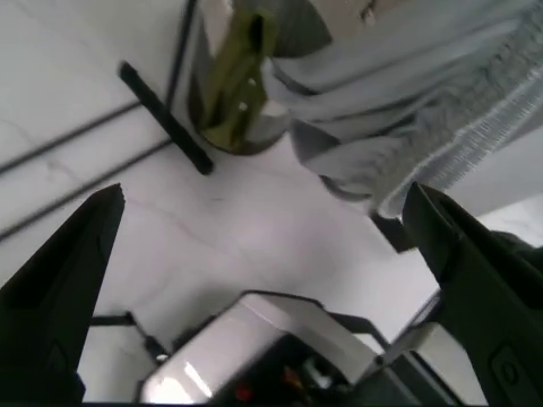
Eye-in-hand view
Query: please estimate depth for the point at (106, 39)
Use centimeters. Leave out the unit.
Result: 106.0
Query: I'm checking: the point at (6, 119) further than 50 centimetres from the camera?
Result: Yes
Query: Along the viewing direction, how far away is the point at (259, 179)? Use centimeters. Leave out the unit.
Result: 108.0
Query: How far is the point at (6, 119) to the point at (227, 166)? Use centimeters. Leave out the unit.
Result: 58.8
